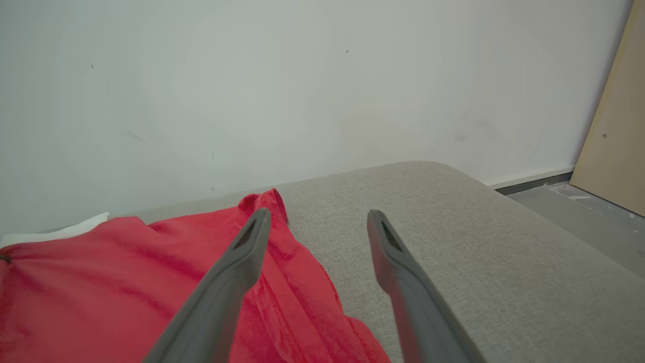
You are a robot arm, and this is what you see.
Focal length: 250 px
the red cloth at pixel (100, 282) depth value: 22.6cm
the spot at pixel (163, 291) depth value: 21.7cm
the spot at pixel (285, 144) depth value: 66.1cm
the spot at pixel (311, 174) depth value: 71.4cm
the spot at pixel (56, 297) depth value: 21.2cm
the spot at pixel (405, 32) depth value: 59.1cm
